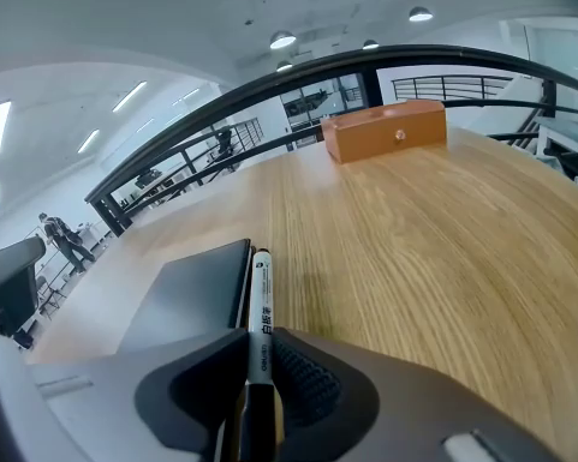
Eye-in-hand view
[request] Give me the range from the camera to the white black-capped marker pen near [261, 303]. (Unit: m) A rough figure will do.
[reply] 0.11 m
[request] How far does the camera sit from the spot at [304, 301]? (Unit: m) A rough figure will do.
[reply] 0.14 m
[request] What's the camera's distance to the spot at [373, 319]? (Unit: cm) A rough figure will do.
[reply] 11 cm
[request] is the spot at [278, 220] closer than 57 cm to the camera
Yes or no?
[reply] yes
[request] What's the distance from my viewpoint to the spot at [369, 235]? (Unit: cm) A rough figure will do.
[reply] 18 cm
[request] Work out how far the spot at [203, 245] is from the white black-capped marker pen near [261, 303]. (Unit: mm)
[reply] 194 mm
